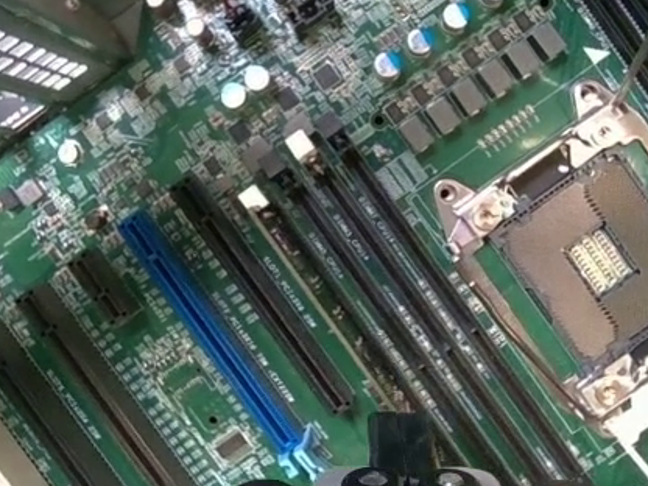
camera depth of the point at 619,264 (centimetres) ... 20
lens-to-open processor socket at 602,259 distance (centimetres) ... 20
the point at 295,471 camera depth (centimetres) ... 19
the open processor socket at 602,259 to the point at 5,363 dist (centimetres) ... 20
